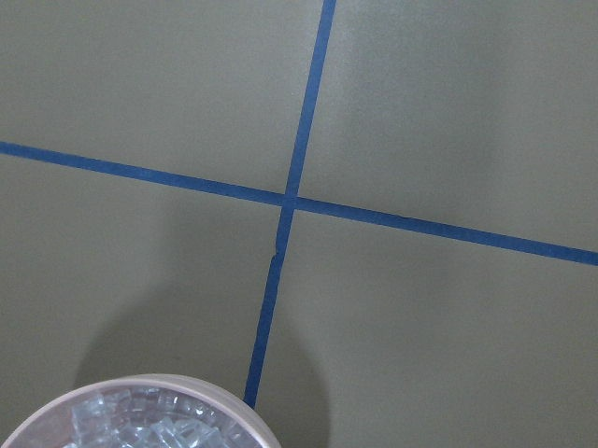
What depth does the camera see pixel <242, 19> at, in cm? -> Seen from the camera, pixel <242, 19> lies at a depth of 35.5 centimetres.
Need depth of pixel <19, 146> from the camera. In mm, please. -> Seen from the camera, pixel <19, 146> lies at a depth of 361 millimetres.
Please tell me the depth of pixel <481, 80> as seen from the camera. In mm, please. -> In this image, the depth of pixel <481, 80> is roughly 340 millimetres.
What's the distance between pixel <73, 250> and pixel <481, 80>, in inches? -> Going straight from pixel <73, 250> to pixel <481, 80> covers 14.0 inches.
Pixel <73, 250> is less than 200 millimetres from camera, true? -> no
